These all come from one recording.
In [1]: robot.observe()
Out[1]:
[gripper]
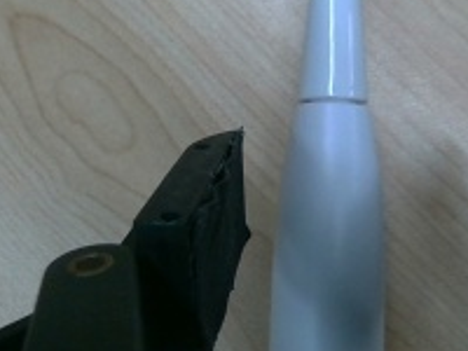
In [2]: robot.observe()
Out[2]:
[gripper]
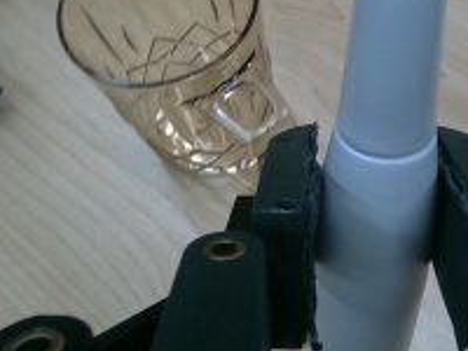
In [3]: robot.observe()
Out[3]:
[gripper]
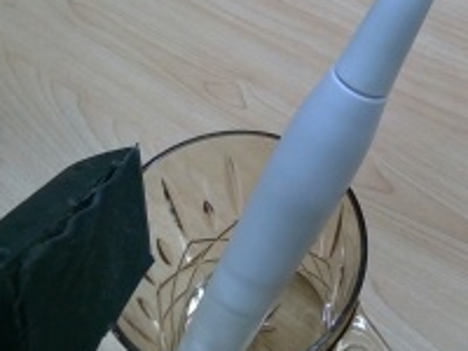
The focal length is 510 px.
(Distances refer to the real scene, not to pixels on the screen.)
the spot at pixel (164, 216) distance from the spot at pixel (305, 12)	0.21 m.
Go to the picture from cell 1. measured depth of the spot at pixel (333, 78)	0.09 m.
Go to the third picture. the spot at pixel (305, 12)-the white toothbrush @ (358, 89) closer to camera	The white toothbrush @ (358, 89).
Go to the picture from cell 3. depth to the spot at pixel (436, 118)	0.28 m.
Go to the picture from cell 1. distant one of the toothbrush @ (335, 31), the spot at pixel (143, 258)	The toothbrush @ (335, 31).
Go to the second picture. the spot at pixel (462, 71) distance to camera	0.27 m.
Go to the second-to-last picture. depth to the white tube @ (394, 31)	0.07 m.
